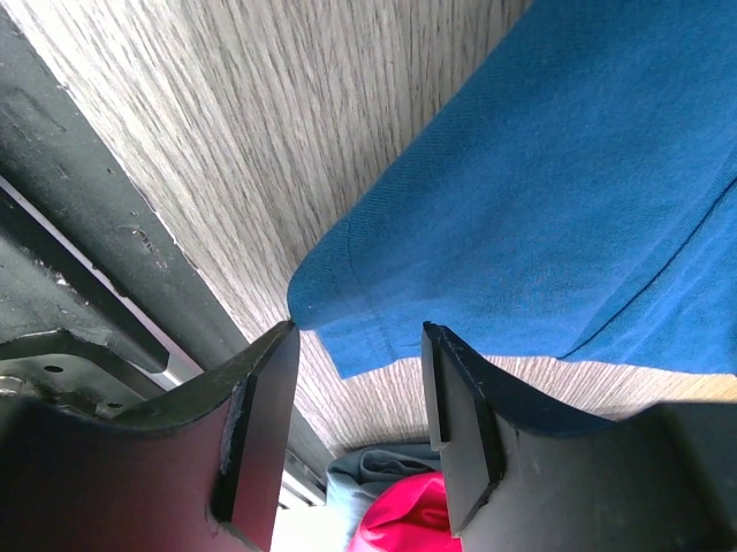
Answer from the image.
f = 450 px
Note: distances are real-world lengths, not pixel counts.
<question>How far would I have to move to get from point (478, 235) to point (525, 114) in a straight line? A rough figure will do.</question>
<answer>About 0.04 m</answer>
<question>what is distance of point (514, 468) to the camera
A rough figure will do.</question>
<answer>About 0.06 m</answer>
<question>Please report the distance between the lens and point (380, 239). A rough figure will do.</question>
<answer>About 0.12 m</answer>
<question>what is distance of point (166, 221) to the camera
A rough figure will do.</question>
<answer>About 0.12 m</answer>
